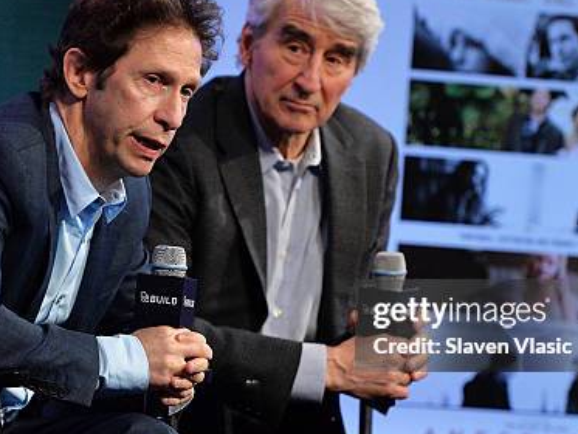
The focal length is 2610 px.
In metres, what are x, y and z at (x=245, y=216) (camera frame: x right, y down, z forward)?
(-0.10, 0.00, 5.99)

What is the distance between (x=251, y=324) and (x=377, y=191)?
0.54m

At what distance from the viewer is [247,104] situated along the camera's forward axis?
623 cm

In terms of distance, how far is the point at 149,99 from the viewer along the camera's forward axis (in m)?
4.99

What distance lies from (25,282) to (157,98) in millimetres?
458

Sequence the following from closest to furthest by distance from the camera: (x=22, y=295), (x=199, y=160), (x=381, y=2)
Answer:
(x=22, y=295) < (x=199, y=160) < (x=381, y=2)

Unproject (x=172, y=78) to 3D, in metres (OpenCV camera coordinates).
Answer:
(-0.22, -0.27, 5.02)

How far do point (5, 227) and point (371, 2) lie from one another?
1705mm

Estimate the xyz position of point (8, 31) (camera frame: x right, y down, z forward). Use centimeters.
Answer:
(-101, -67, 943)

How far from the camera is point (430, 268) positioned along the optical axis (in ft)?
26.5

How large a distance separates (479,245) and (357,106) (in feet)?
1.88

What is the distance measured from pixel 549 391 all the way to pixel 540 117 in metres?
0.85

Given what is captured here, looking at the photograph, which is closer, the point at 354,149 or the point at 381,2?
the point at 354,149

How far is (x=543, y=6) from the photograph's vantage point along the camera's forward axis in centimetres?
809

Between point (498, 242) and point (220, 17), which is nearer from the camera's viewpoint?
point (220, 17)

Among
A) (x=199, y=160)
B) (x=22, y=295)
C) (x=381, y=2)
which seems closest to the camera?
(x=22, y=295)

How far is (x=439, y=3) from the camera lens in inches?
318

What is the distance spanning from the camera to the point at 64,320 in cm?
507

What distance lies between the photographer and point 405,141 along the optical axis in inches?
319

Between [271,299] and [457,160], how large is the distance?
7.03 feet

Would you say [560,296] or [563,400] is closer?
[560,296]

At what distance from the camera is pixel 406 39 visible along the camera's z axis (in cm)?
810

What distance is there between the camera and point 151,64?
4991mm
